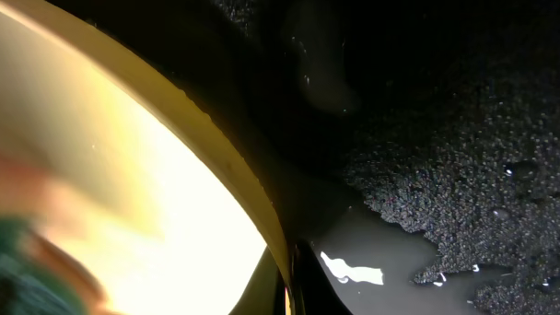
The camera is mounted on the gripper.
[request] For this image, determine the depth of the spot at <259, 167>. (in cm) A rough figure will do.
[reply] Roughly 8 centimetres.
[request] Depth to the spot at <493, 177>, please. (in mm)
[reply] Roughly 68 millimetres.
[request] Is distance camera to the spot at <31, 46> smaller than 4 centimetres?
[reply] no
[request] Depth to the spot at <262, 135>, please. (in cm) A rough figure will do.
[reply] 8 centimetres, roughly.
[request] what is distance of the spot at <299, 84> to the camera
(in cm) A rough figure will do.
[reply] About 7 centimetres from the camera.
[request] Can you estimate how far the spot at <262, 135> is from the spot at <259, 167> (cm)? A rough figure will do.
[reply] Close to 1 centimetre.
